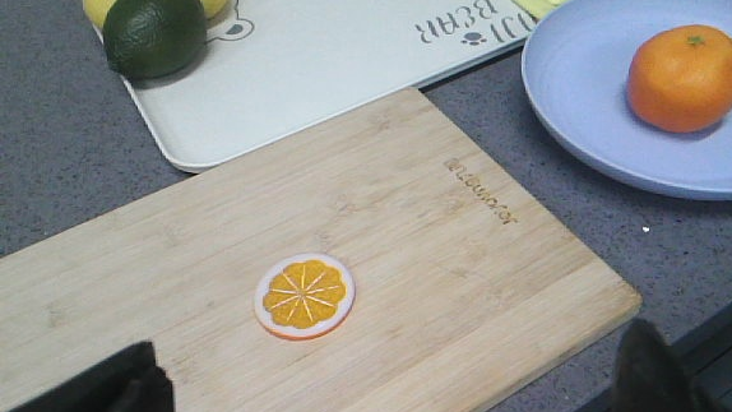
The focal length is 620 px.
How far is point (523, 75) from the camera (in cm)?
45.1
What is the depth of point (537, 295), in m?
0.35
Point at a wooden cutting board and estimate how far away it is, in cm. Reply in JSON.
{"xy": [480, 292], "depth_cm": 35.6}
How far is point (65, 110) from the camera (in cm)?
50.2
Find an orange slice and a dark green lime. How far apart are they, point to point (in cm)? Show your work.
Orange slice: pixel (304, 295), depth: about 35.5 cm
Dark green lime: pixel (154, 29), depth: about 48.0 cm
Offset in the image plane: about 23.6 cm
Depth offset = 48.0 - 35.5 = 12.5 cm
Distance = sqrt(offset in the image plane^2 + depth offset^2) = sqrt(23.6^2 + 12.5^2) = 26.7 cm
